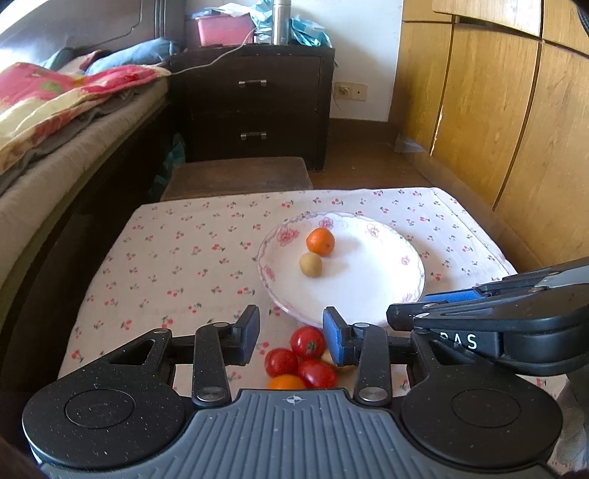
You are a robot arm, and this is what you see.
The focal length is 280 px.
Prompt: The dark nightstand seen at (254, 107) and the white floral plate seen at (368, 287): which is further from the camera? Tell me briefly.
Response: The dark nightstand lies farther out.

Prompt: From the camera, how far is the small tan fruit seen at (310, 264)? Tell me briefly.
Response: The depth is 0.302 m.

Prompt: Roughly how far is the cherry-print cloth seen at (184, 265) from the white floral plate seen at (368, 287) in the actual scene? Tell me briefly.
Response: About 0.222 m, straight-line.

